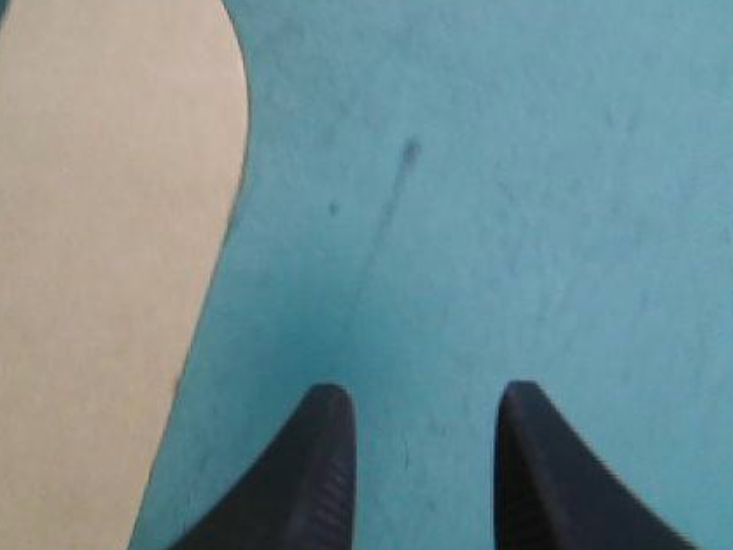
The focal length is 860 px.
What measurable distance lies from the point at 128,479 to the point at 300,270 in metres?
0.096

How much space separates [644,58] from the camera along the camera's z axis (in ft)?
1.132

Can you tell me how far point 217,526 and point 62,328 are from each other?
0.832ft

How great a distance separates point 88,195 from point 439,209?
13.3 centimetres

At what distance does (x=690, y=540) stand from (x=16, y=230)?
0.278 metres

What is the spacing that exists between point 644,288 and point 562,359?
44 mm

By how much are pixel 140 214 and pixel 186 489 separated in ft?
0.337

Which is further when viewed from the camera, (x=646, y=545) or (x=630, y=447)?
(x=630, y=447)

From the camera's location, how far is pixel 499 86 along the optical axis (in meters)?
0.340

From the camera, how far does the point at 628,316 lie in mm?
342

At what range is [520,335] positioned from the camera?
0.339 meters

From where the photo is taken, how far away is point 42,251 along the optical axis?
31.3cm

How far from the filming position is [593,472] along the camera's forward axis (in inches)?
3.72

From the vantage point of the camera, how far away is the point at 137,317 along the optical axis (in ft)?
1.076

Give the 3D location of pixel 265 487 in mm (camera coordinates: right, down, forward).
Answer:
(-10, 22, 92)

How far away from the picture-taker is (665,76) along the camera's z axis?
1.134 ft

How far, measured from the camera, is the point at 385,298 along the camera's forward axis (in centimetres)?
33.5

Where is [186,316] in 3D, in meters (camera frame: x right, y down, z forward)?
(-0.067, 0.015, 0.329)

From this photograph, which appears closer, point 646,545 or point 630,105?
point 646,545

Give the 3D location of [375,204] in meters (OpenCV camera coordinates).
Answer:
(0.003, -0.028, 0.335)

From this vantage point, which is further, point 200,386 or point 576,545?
point 200,386
